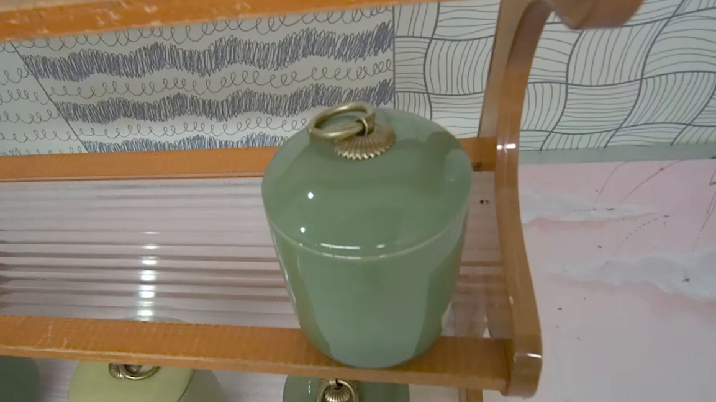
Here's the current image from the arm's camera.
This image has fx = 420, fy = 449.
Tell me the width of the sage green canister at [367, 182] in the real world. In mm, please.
Just about 67 millimeters.

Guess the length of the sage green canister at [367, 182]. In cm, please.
Approximately 9.5 centimeters.

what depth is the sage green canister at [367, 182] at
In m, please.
0.133 meters.

